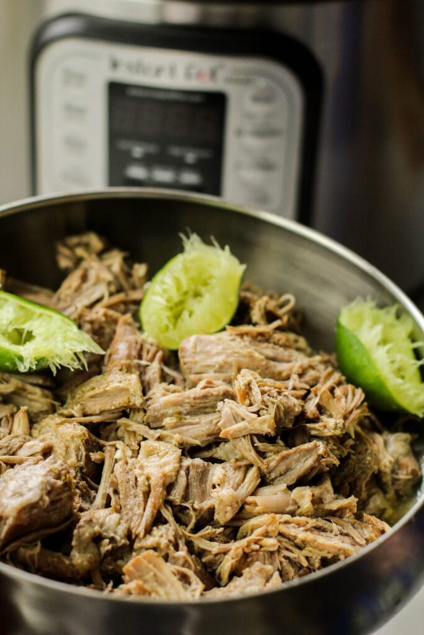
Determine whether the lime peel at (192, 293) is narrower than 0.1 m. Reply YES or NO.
YES.
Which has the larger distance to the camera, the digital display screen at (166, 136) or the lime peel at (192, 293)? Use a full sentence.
Comparing the lime peel at (192, 293) and the digital display screen at (166, 136), the more distant object is the digital display screen.
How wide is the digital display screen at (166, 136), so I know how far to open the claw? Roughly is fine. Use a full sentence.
For the digital display screen at (166, 136), the width is 0.06 m.
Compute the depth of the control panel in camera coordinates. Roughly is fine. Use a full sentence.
The distance between the lens and the control panel is 0.63 m.
